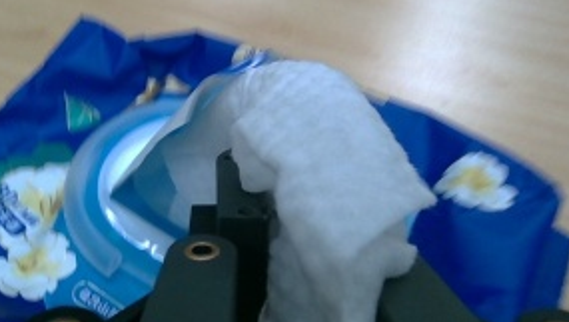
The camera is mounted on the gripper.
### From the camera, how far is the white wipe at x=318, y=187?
2.8 in

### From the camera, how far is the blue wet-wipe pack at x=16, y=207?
5.1 in

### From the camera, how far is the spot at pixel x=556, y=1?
12.1 in

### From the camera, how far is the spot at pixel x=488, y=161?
5.6 in

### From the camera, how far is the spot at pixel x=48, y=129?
6.7 in

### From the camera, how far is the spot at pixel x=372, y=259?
2.6 in

